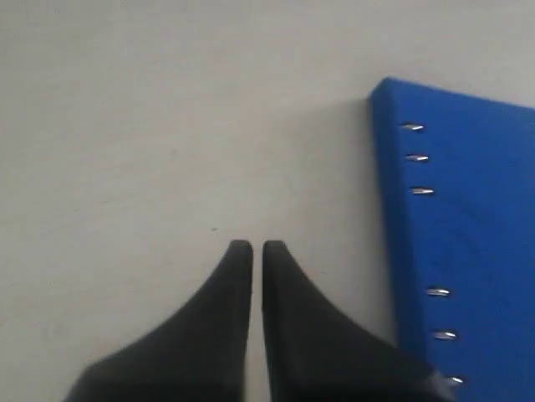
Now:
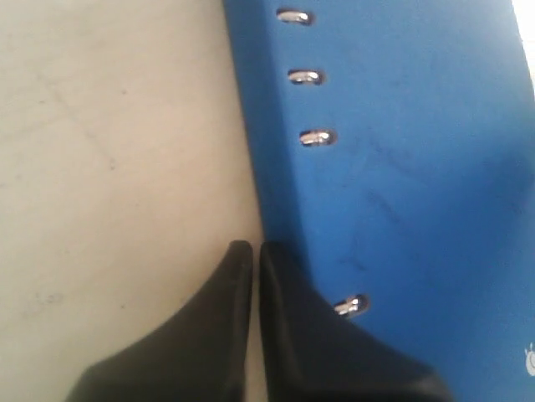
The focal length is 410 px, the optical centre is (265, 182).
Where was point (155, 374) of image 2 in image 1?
on the gripper
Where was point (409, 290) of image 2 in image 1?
[470, 305]
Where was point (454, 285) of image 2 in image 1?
[508, 313]
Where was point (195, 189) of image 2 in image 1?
[337, 219]
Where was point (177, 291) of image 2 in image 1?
[320, 273]
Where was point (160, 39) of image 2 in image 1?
[330, 137]
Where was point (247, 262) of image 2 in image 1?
on the gripper
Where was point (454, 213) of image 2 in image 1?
[513, 265]
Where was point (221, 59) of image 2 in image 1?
[362, 150]
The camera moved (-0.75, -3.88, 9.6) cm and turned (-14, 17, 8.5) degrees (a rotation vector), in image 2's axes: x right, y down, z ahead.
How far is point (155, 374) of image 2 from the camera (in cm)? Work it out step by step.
In image 1: it moves with the camera, so can't triangulate
Depth ≈ 5.4 cm
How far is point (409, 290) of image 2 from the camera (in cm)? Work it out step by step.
In image 1: (470, 305)
Lens distortion: small
With the camera's turn undone = (470, 305) rotated by (14, -17, -8.5) degrees = (337, 176)
Disparity in y = 176 − 290 = -114 px
Pixels from centre = 176 − 182 = -6 px
Depth = (focal length × move down − pixels from centre × move ahead) / disparity = (410 × (-3.88) − (-6) × 9.6) / (-114) = (-1590.8 − (-57.6)) / (-114) = -1533.2 / (-114) = 13.4 cm
